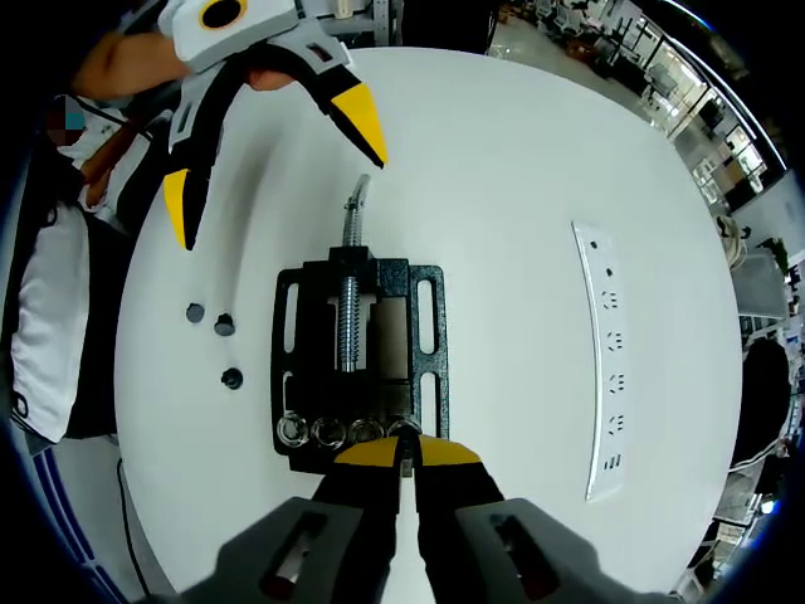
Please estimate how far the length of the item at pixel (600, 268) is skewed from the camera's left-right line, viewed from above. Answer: 89 deg
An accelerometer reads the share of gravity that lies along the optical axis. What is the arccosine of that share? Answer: 15 deg
